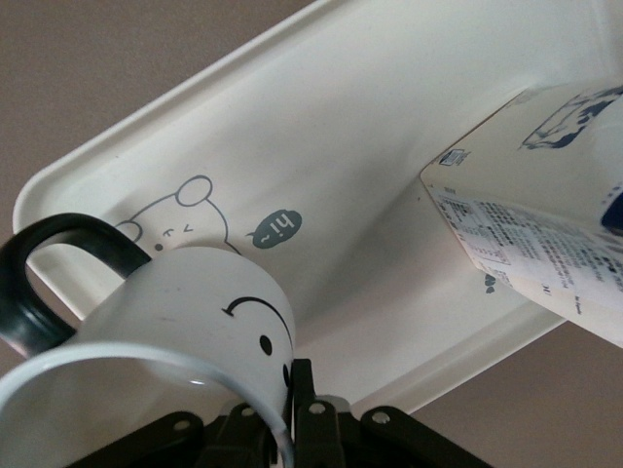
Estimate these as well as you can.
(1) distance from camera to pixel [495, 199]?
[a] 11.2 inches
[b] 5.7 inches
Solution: [b] 5.7 inches
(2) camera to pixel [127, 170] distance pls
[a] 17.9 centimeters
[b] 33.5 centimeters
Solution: [a] 17.9 centimeters
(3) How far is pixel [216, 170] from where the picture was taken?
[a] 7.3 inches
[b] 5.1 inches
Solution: [a] 7.3 inches
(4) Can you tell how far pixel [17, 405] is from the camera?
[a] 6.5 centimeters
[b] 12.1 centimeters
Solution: [b] 12.1 centimeters
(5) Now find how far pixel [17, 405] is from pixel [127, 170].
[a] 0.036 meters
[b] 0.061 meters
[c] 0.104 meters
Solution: [c] 0.104 meters
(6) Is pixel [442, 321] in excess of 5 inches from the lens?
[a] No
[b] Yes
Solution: [b] Yes
